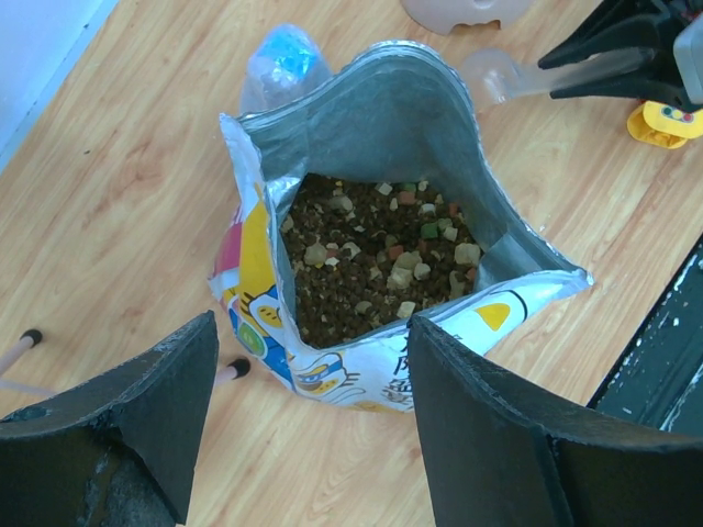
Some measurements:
- From where this photo was taken, how far away is the point at (533, 466)? Give it in centimeters.
- 6.7cm
- Compare the depth of the point at (171, 310) and the point at (240, 121). Which is farther?
- the point at (171, 310)
- How much distance separates the camera from the scoop at (501, 75)? Give it in centimeters.
- 52.1cm
- If you measured straight from the point at (548, 352) to the scoop at (501, 75) with a ruler, what would you get? Give it in centimeters.
- 30.0cm
- Estimate how far from the lens the point at (548, 352) is. Give it in centimeters.
- 51.4cm
- Is the point at (441, 374) in excess of 20cm from the lens?
- no
- distance camera the point at (414, 220)
Give it in centimeters.
- 42.0cm
